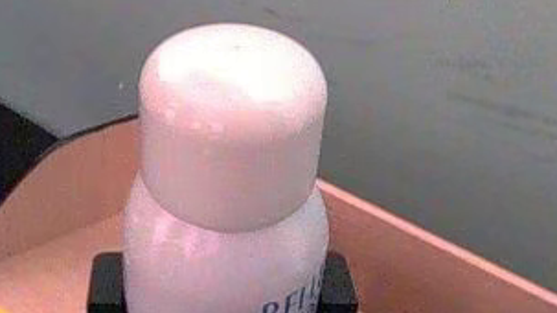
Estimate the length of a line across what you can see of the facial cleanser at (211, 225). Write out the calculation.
True size ~ 3.9 cm
Edges: (122, 225), (328, 225)
Size in the image = 328 - 122 = 206 px
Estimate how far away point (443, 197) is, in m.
0.405
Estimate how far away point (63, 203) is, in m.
0.381
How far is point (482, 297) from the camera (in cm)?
28.5
